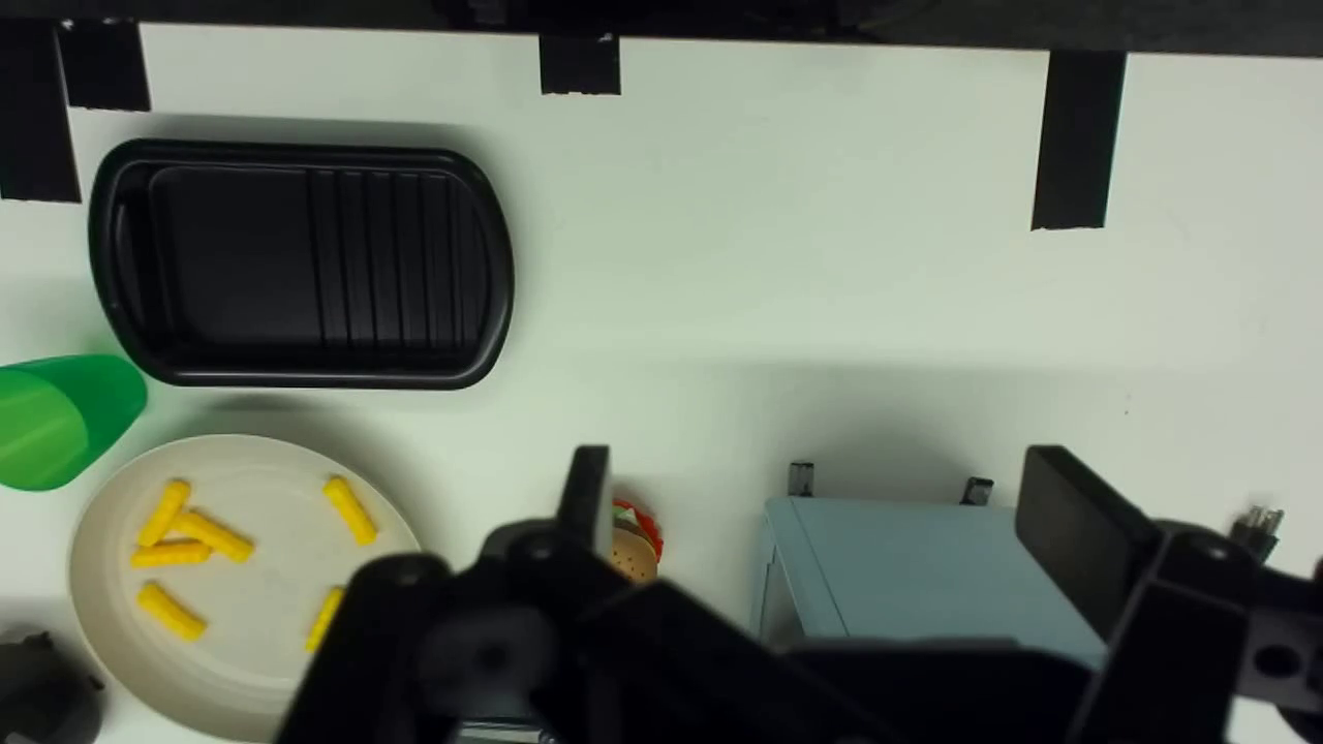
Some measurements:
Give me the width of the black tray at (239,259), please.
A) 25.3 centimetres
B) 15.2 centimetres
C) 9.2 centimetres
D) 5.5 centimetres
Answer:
B
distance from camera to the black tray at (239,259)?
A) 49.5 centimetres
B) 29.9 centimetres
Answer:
A
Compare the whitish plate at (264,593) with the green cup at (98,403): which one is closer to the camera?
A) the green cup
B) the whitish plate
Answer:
A
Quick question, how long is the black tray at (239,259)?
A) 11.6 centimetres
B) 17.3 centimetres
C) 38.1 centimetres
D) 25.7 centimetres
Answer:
D
